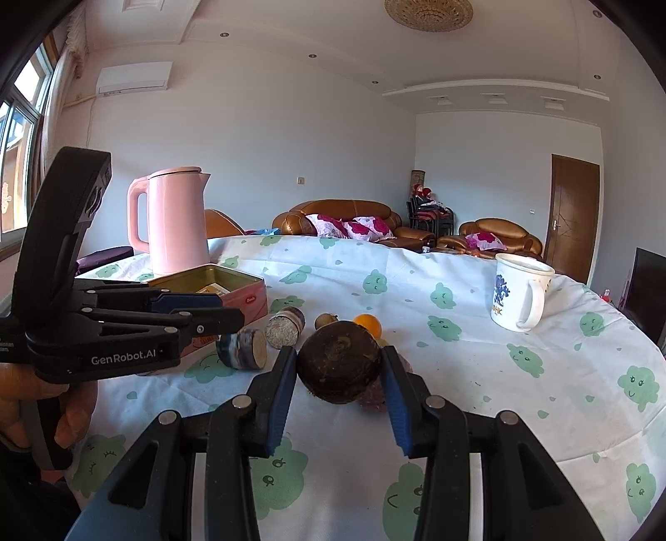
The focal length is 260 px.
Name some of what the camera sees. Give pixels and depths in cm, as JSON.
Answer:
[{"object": "dark fruit", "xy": [337, 363], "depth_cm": 10.7}, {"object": "tabletop", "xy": [458, 374], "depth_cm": 21.9}]

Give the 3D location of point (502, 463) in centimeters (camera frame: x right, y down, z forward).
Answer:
(4.6, 4.9, 4.6)

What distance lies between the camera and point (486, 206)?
350.8 cm

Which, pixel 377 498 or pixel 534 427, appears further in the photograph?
pixel 534 427

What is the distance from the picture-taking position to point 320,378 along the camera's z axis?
105mm

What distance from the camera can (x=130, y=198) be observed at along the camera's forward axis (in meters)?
0.39

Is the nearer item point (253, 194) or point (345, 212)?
point (253, 194)

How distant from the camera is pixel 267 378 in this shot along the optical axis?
9.1cm

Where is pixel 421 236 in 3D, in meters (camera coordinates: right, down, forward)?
(1.186, -0.694, 3.395)

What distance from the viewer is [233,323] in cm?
15.7

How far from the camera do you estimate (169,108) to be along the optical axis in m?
1.66

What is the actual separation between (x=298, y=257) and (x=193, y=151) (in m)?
2.40

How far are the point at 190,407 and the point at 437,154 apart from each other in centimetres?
489.0

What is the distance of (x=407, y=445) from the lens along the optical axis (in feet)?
0.21

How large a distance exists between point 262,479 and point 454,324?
292 mm

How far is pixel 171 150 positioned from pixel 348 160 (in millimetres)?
2349

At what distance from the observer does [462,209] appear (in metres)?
3.83

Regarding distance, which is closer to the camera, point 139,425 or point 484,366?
point 139,425
